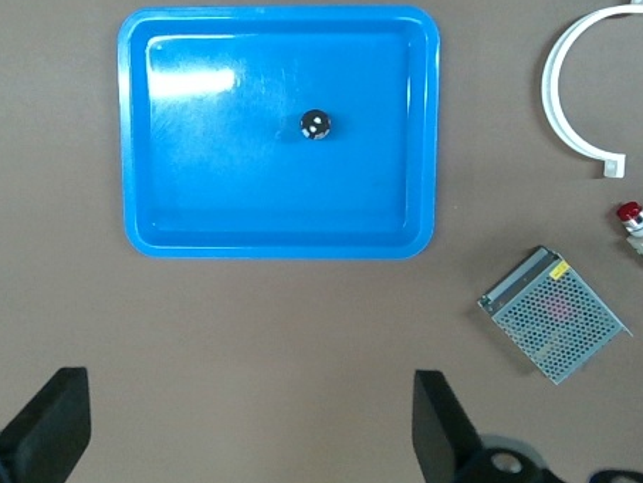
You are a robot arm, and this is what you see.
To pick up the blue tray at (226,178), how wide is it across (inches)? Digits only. 13.2
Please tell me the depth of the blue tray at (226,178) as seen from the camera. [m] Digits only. 0.617
